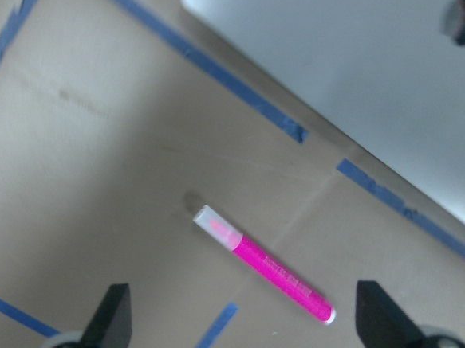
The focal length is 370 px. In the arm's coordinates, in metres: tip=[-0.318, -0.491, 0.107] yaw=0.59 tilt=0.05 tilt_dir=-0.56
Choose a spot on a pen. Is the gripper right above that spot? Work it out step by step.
Pen: pixel (234, 240)
Where the gripper would land: (226, 209)
Error right in the picture ~ 0.005 m
Error up in the picture ~ -0.019 m
Picture right, in the arm's axes = (cos(yaw), sin(yaw)) = (cos(0.59), sin(0.59)) = (0.831, 0.556)
Picture up, in the arm's axes = (-sin(yaw), cos(yaw)) = (-0.556, 0.831)
Move = error right * picture right + error up * picture up = 0.005 * (0.831, 0.556) + (-0.019) * (-0.556, 0.831) = (0.015, -0.013) m
Goal = tip + move = (-0.318, -0.491) + (0.015, -0.013) = (-0.303, -0.504) m
Length of the move = sqrt(0.015**2 + (-0.013)**2) = 0.01985 m
Lined up (within 0.02 m)? 0.01985 < 0.02, so yes
